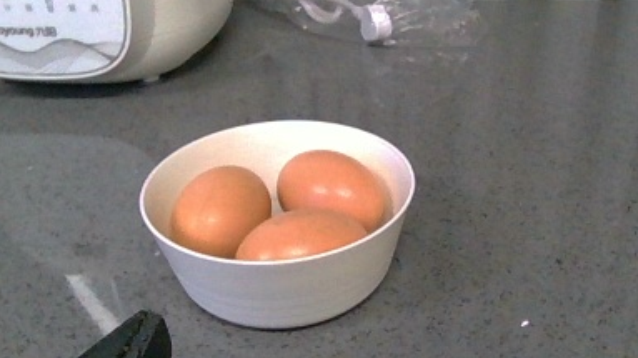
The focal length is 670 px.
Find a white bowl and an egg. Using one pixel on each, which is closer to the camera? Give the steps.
White bowl: pixel (292, 293), depth ≈ 25.3 cm
Egg: pixel (317, 180), depth ≈ 30.0 cm
Depths: 25.3 < 30.0
Answer: white bowl
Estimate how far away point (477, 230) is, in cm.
33.7
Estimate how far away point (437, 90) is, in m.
0.496
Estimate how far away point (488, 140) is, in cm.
42.4
